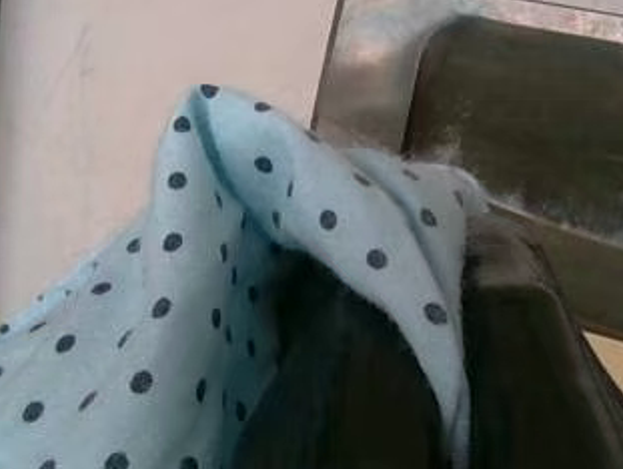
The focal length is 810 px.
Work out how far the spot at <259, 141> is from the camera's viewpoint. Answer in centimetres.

8.0 cm

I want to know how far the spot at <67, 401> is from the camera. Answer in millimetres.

81 mm

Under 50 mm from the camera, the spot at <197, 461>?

no

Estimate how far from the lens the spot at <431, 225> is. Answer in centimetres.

7.6 cm

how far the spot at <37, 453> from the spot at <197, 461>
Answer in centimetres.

1.7 cm

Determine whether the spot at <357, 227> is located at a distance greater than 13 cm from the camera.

no

